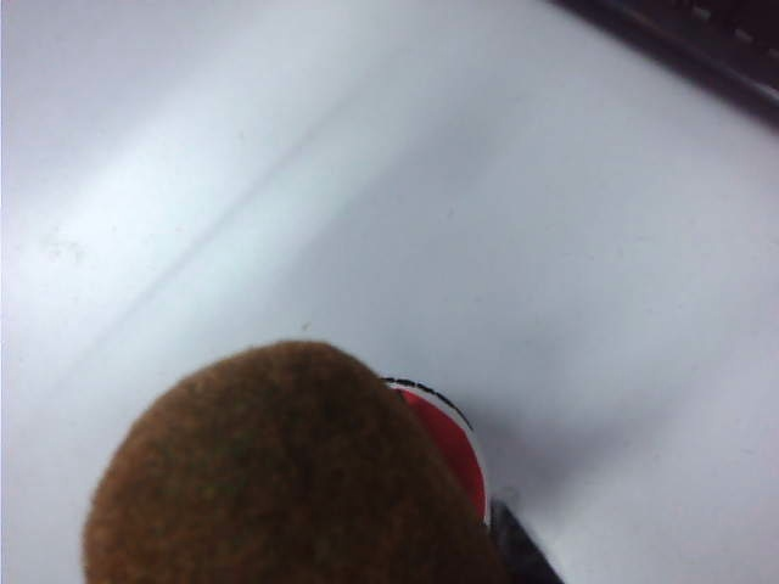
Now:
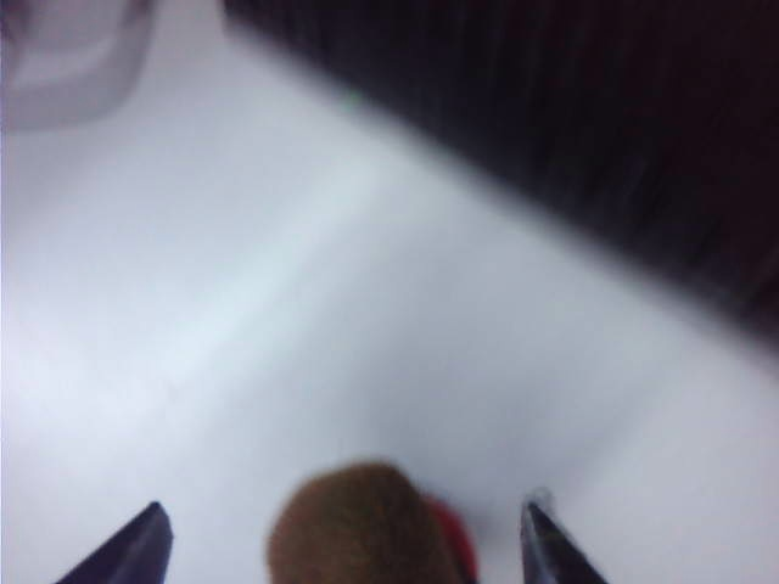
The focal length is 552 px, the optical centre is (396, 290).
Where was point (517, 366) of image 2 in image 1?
[537, 238]
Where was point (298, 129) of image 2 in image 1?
out of view
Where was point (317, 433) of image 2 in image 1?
[274, 327]
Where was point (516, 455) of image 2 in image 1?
[532, 352]
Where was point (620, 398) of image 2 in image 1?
[672, 278]
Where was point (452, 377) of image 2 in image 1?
[449, 254]
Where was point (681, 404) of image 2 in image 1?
[753, 285]
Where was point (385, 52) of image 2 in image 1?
out of view
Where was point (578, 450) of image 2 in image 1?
[613, 345]
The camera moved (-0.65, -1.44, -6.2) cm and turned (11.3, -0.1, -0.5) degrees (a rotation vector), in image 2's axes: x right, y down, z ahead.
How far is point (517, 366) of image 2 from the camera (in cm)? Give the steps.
Match in image 1: (537, 238)
Lens distortion: small
Without the rotation = (537, 238) rotated by (-11.3, 0.1, 0.5) degrees = (538, 348)
Disparity in x = 538 - 517 = 21 px
Pixels from centre = 538 - 396 = 142 px
Depth = (focal length · move right - pixels from centre · move ahead) / disparity = (552 · (-0.65) - 142 · (-6.2)) / 21 = (-358.8 - (-880.4)) / 21 = 521.6 / 21 = 24.8 cm
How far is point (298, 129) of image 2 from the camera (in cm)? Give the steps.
Match in image 1: out of view, so can't triangulate
Estimated depth ≈ 28.6 cm
